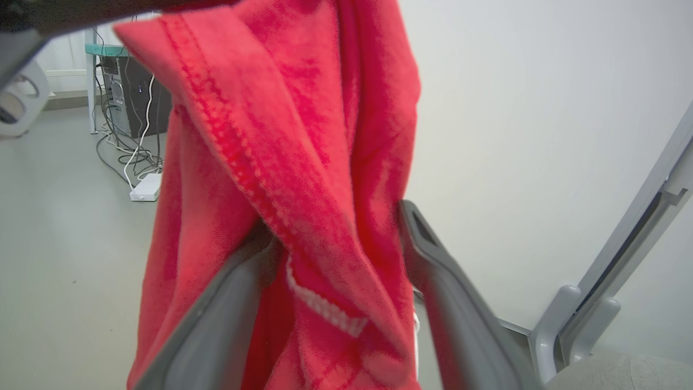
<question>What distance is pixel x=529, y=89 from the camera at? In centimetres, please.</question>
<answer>about 49.3cm</answer>
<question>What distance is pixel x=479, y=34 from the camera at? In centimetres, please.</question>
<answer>about 49.3cm</answer>
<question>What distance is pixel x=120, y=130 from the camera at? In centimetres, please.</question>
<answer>about 159.0cm</answer>
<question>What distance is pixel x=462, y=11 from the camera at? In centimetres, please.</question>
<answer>about 49.1cm</answer>
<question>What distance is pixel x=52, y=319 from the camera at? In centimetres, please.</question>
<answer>about 59.0cm</answer>
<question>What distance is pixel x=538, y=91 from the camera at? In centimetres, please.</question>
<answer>about 48.8cm</answer>
